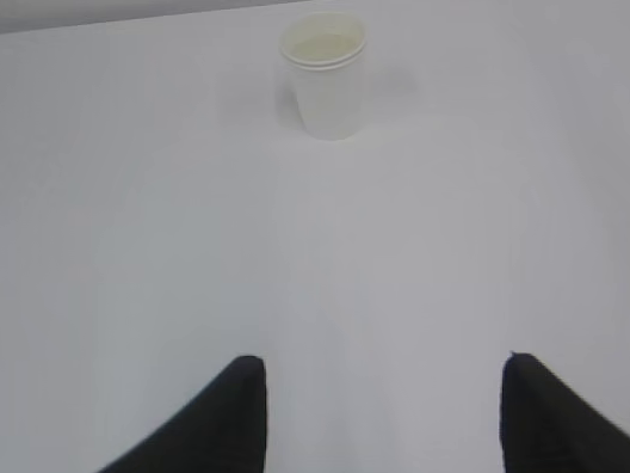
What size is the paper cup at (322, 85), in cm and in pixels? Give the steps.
Physical span ≈ 10.3 cm
Edges: (322, 13), (322, 139)
Apparent span = 139 - 13 = 126 px
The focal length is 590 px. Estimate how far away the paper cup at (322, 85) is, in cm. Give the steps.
Distance = focal length * physical span / apparent span = 590 * 10.3 / 126 = 48.2 cm
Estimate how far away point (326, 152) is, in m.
0.514
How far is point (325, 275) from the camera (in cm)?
42.9
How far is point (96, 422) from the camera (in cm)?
36.4
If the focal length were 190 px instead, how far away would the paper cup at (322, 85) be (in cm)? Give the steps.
Distance = focal length * physical span / apparent span = 190 * 10.3 / 126 = 15.5 cm
